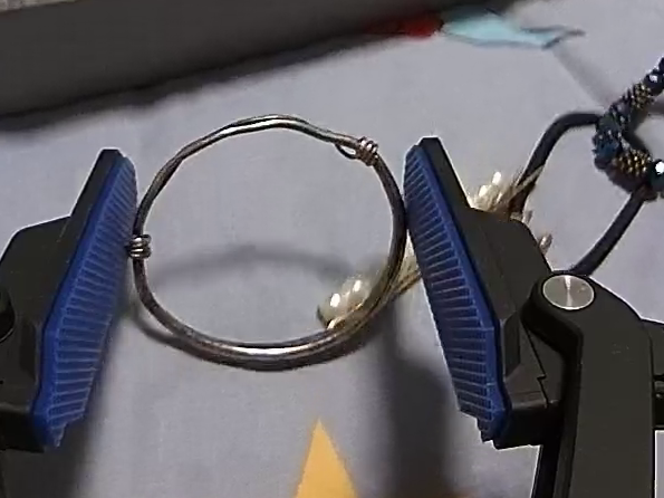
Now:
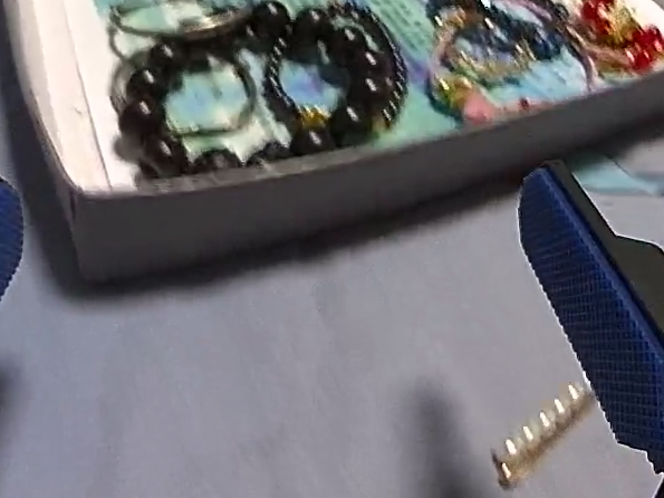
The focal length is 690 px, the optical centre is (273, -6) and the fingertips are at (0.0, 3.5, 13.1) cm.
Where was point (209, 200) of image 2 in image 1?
[23, 21]
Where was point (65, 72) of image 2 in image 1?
out of view
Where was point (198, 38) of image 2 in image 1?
out of view
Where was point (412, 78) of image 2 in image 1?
out of view
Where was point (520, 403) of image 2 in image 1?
[352, 248]
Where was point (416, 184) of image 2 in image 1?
[259, 25]
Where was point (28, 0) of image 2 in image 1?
out of view
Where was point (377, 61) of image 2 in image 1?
out of view
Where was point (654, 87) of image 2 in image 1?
out of view
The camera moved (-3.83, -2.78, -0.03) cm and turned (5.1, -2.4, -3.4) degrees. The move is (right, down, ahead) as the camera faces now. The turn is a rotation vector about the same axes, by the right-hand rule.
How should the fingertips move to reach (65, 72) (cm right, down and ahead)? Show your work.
In image 1: out of view, so can't triangulate
Depth: about 21.2 cm
Right of the camera: about -6.7 cm
Down from the camera: about 2.5 cm
From the fingertips = (right, down, depth) - fingertips = (-6.7, 2.5, 21.2) - (0.0, 3.5, 13.1) = (-6.7, -1.0, 8.1) cm
Is that point where the fingertips would close? no
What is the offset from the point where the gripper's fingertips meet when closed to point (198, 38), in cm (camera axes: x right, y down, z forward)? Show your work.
In image 1: out of view, so can't triangulate
Depth: about 22.0 cm
Right of the camera = (x - centre x) * depth / focal length = (198 - 273) * 22.0 / 690 = -2.4 cm
Down from the camera = (y - centre y) * depth / focal length = (38 - (-6)) * 22.0 / 690 = 1.4 cm
From the fingertips = (right, down, depth) - fingertips = (-2.4, 1.4, 22.0) - (0.0, 3.5, 13.1) = (-2.4, -2.1, 8.9) cm
Is that point where the fingertips would close? no
